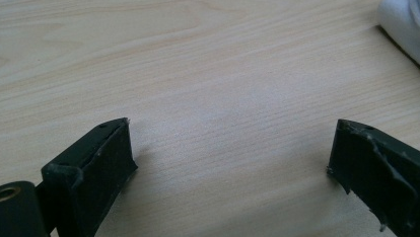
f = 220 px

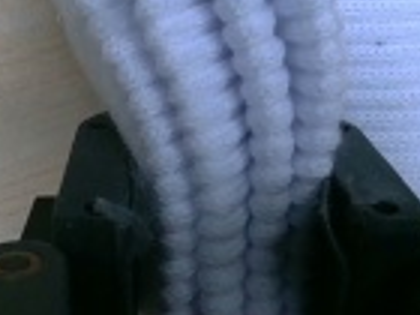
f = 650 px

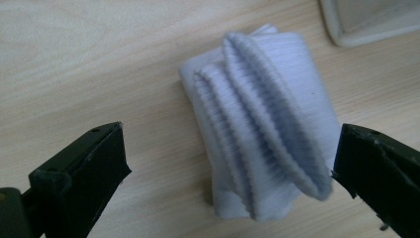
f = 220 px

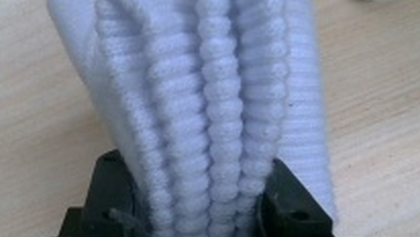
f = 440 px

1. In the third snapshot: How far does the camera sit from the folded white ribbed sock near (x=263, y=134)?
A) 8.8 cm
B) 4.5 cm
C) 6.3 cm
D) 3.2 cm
A)
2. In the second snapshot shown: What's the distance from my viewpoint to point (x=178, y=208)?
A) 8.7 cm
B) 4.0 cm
A)
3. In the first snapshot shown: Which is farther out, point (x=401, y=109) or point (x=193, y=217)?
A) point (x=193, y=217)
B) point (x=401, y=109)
B)
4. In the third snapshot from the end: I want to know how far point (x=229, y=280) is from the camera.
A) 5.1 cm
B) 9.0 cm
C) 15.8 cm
B)
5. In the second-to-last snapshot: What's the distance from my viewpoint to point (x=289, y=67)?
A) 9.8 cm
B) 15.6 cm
A)
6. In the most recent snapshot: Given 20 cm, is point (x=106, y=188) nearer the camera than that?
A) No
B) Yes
B)
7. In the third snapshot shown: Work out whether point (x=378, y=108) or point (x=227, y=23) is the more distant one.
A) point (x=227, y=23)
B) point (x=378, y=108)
B)
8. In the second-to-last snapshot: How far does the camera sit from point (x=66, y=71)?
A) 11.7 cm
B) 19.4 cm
A)
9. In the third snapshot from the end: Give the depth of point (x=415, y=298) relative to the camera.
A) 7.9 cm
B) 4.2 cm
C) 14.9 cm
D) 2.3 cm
A)
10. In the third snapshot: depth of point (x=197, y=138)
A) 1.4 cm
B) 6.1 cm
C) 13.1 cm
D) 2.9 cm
C)
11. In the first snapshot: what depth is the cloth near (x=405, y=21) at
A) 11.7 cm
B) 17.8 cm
A)
